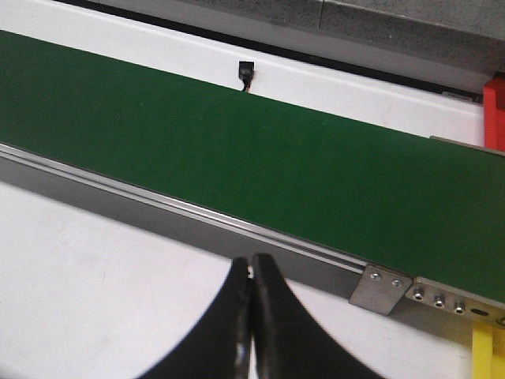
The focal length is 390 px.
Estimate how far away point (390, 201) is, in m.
0.32
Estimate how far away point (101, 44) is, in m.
0.57
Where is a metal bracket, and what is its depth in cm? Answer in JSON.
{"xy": [381, 290], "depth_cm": 30.0}
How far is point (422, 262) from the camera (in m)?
0.29
